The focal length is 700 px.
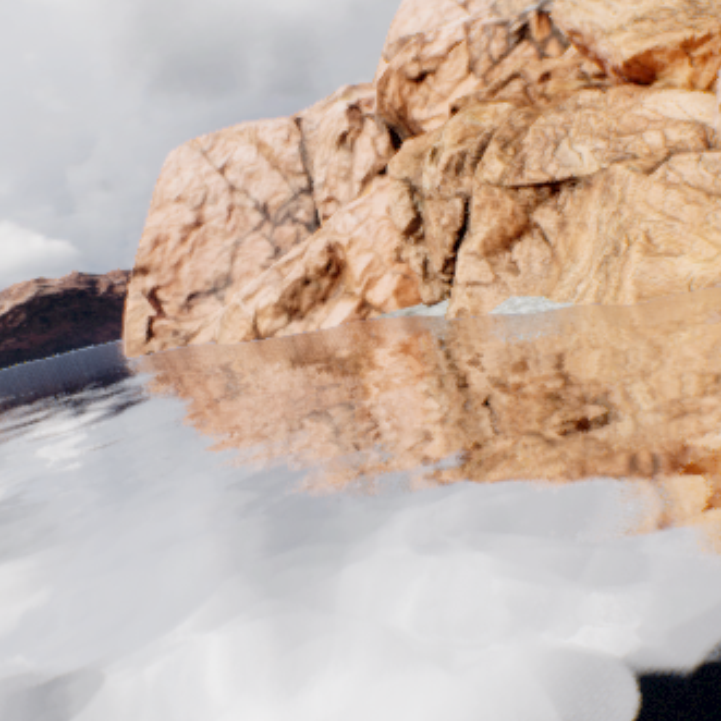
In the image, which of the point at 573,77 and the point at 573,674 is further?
the point at 573,77

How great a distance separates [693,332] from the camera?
2864 cm

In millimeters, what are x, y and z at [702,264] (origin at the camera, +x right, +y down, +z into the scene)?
(18195, -5266, 39900)

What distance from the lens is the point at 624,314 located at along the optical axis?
36.2 meters

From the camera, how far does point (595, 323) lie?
117 ft

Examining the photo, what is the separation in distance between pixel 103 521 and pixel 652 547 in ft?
48.7

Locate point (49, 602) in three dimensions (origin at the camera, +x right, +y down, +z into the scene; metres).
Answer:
(-7.12, 5.49, 15.31)

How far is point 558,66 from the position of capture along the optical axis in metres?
59.6

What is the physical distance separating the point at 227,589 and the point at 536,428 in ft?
34.5

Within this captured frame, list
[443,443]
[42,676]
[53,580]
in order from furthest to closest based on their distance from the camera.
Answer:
1. [443,443]
2. [53,580]
3. [42,676]

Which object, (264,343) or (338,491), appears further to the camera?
(264,343)

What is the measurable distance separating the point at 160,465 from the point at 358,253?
44296 mm

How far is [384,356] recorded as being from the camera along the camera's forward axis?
131ft

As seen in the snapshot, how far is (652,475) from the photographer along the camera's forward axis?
51.8 ft

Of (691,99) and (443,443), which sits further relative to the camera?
(691,99)

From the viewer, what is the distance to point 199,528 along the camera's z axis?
18144 millimetres

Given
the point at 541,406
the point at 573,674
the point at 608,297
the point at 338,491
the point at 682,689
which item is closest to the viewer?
the point at 682,689

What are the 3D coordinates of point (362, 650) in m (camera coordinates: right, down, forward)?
(-0.03, 4.52, 11.15)

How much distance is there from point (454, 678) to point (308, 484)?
10.3 metres

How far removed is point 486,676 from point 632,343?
21.8m

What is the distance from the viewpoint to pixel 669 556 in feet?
40.5

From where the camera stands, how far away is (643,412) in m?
20.2

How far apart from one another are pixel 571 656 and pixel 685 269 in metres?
34.5
